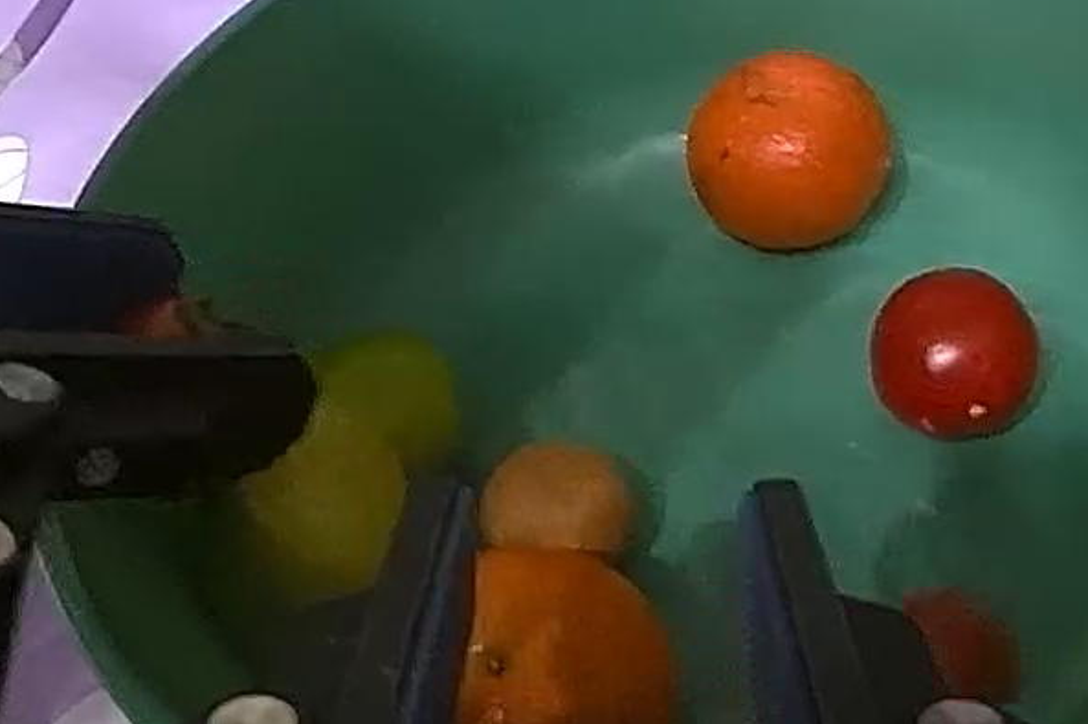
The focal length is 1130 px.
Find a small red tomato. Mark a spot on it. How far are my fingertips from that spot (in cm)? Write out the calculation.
Where the fingertips would meet: at (623, 544), depth: about 12.9 cm
Small red tomato: at (951, 334), depth: about 18.9 cm
Ahead = object depth - fingertip depth = 18.9 - 12.9 = 6.0 cm
Right of the fingertips: about 5.7 cm
Down from the fingertips: about -1.9 cm
Distance = sqrt(ahead^2 + right^2 + down^2) = sqrt(6.0^2 + 5.7^2 + (-1.9)^2) = 8.5 cm
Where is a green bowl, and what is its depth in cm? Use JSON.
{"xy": [430, 136], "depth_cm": 23.8}
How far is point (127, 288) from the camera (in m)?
0.150
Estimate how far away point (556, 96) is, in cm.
24.9
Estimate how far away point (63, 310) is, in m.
0.144
